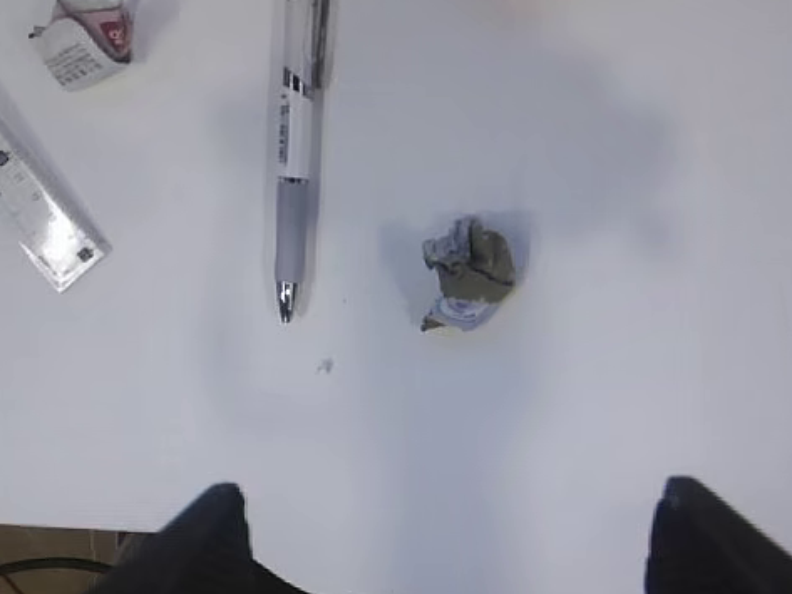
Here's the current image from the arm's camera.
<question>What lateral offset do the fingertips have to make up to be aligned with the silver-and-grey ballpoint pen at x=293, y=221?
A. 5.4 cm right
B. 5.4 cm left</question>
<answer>B. 5.4 cm left</answer>
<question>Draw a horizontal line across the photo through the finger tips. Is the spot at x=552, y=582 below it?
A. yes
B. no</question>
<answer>A. yes</answer>
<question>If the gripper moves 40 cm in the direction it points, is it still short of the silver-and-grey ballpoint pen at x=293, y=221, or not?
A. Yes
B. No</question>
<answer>B. No</answer>
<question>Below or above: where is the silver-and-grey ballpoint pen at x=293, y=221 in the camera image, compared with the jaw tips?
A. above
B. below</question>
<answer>A. above</answer>
